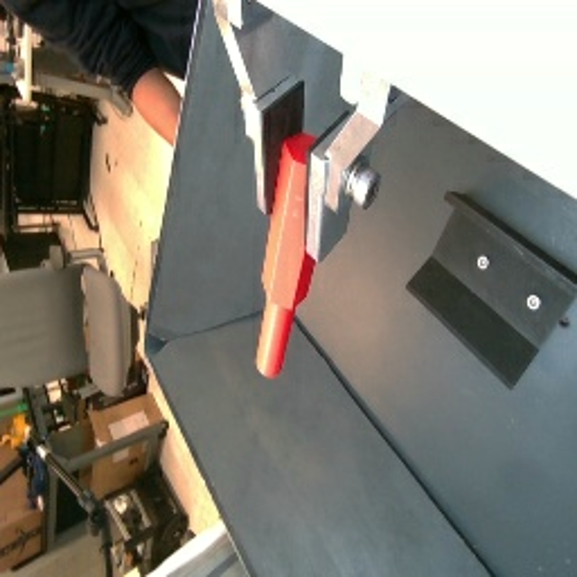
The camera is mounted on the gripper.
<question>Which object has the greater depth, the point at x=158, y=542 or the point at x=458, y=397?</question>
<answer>the point at x=158, y=542</answer>
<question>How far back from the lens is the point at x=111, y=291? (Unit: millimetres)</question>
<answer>1630 mm</answer>
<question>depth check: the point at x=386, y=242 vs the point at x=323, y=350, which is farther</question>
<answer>the point at x=323, y=350</answer>
